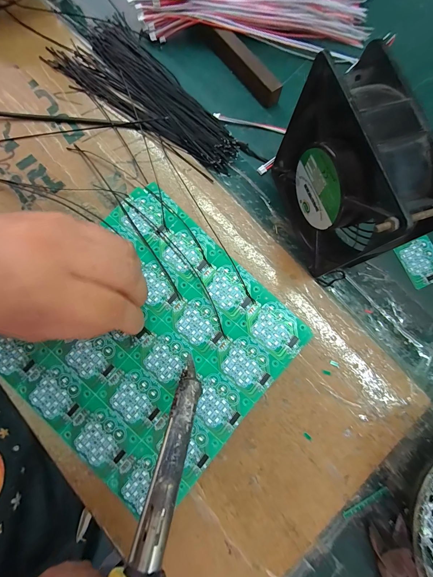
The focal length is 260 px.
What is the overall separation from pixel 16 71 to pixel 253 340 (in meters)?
0.376

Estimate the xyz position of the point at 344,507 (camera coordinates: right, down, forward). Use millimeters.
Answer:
(99, 169, 214)

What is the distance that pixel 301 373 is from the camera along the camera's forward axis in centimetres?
22.7

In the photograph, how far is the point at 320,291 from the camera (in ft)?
0.784

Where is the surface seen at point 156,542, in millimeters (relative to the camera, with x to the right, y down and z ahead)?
(-28, 118, 128)

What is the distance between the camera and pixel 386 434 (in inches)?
8.75

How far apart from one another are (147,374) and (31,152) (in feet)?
0.805

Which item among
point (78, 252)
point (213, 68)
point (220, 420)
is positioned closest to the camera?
point (78, 252)

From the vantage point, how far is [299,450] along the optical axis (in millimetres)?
218

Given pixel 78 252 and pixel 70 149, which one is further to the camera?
pixel 70 149

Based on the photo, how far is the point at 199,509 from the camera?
21.2cm

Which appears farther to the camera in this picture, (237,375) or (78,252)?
(237,375)

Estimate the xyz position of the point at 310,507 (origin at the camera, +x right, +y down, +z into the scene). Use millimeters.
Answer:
(72, 168, 212)

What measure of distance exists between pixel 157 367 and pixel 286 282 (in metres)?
0.134

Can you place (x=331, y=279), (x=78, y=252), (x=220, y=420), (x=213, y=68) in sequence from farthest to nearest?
1. (x=213, y=68)
2. (x=331, y=279)
3. (x=220, y=420)
4. (x=78, y=252)

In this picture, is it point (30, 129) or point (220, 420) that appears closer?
point (220, 420)

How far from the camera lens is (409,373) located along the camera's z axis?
232 millimetres

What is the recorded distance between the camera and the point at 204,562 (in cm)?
20.7

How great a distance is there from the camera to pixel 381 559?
0.667ft

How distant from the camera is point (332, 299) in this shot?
240 millimetres

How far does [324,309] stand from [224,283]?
94mm

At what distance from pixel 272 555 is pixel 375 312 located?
209 millimetres

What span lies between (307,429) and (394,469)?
0.076 metres
